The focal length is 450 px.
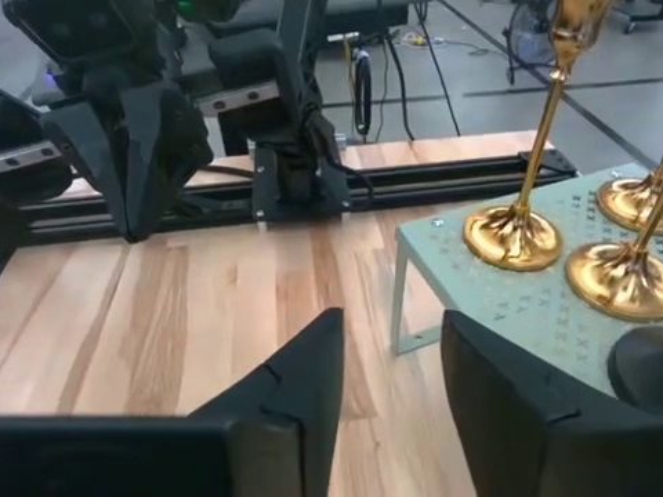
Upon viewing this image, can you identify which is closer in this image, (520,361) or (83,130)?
(520,361)

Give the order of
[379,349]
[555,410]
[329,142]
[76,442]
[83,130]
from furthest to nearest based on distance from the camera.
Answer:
1. [329,142]
2. [379,349]
3. [83,130]
4. [555,410]
5. [76,442]

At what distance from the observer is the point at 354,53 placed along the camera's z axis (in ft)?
4.500

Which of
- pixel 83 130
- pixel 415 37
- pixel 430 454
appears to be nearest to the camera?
pixel 83 130

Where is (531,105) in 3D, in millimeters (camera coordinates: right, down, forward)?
(1219, -871, 2687)

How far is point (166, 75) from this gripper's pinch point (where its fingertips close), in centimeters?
20.6

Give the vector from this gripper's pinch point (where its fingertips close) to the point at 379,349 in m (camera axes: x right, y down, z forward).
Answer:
(0.030, 0.077, 0.316)

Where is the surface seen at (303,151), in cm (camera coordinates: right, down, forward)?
(-3.3, -11.6, 54.1)

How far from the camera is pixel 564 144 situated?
2.319 m

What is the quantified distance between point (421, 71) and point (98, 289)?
3076 millimetres

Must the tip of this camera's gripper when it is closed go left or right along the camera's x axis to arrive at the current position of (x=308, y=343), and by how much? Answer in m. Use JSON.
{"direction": "left", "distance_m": 0.020}

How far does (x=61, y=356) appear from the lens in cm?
44.0

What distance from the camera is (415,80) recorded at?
302.9 centimetres

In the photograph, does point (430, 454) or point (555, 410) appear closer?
point (555, 410)

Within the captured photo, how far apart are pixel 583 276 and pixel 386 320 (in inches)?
8.52

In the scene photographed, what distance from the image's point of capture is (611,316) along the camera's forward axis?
0.250 meters

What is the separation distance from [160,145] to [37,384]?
315mm

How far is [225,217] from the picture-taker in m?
0.578

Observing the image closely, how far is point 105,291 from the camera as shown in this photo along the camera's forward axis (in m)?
0.505

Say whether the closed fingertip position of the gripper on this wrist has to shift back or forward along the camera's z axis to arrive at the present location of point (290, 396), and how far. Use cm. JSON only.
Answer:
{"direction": "back", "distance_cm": 4.4}

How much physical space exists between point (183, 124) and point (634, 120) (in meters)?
2.946

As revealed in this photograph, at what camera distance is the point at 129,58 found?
0.241m

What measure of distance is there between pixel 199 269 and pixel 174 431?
19.96 inches

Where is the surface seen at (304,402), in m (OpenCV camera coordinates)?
(-0.004, 0.022, 0.064)

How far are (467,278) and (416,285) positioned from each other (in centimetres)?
20.4

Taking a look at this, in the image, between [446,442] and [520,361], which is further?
[446,442]

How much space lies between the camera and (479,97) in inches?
110.38
